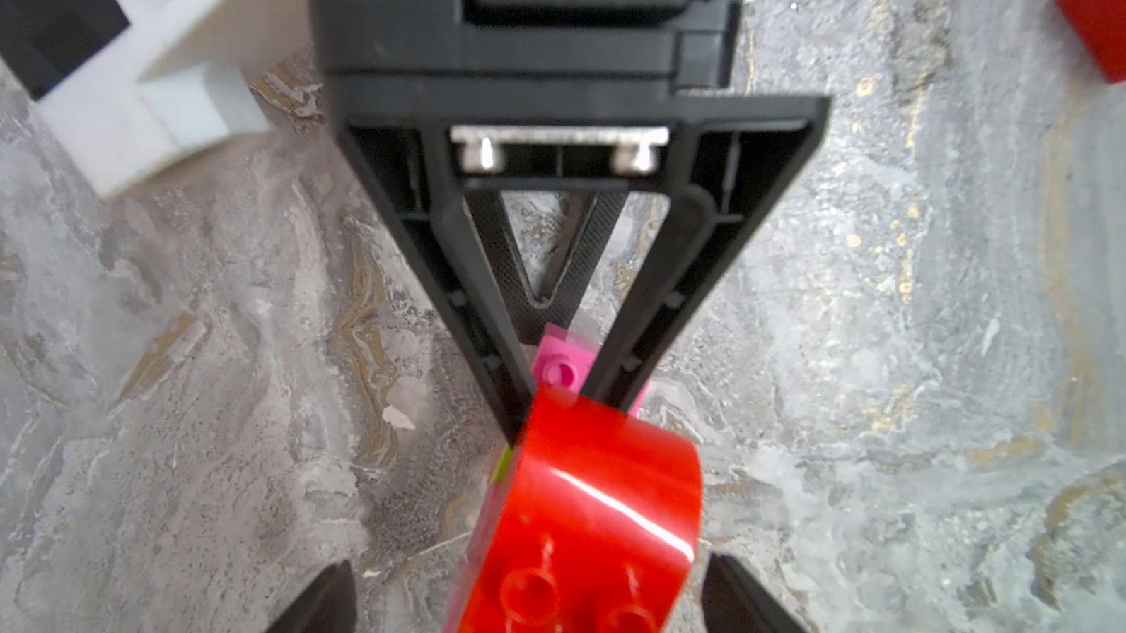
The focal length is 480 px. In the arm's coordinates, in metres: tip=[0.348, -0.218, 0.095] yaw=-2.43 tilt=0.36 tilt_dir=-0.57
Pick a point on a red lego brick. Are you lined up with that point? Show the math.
Red lego brick: at (577, 564)
Spot straight below the gripper: (530, 580)
Gap right in the image ≈ 0.009 m
Gap up in the image ≈ 0.015 m
Image right, in the arm's axes = (cos(yaw), sin(yaw)) = (cos(-2.43), sin(-2.43)) = (-0.757, -0.653)
Image up, in the arm's axes = (-sin(yaw), cos(yaw)) = (0.653, -0.757)
Move = gap right * image right + gap up * image up = 0.009 * (-0.757, -0.653) + 0.015 * (0.653, -0.757) = (0.003, -0.017) m
New position = tip + move = (0.348, -0.218) + (0.003, -0.017) = (0.351, -0.235) m
Length of the move = sqrt(0.003^2 + (-0.017)^2) = 0.017 m
Lined up (within 0.02 m)? 0.017 < 0.02, so yes
